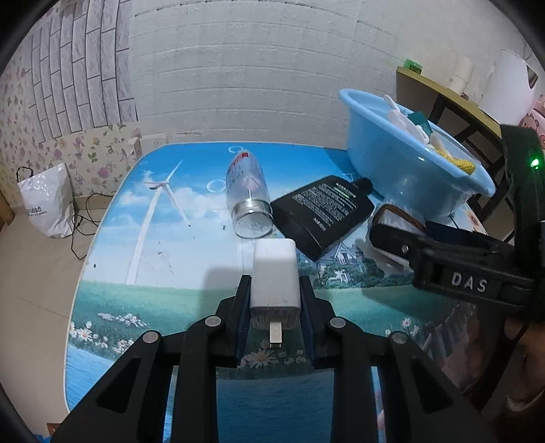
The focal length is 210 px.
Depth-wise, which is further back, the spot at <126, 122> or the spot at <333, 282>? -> The spot at <126, 122>.
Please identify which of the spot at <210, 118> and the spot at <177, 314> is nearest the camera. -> The spot at <177, 314>.
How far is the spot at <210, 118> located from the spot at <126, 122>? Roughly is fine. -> 33 cm.
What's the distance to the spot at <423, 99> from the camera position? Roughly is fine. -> 55 cm.
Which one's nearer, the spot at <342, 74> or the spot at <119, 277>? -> The spot at <119, 277>.
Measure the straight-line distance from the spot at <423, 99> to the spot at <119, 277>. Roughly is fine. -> 100 cm.
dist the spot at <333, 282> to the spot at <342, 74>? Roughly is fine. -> 67 cm.
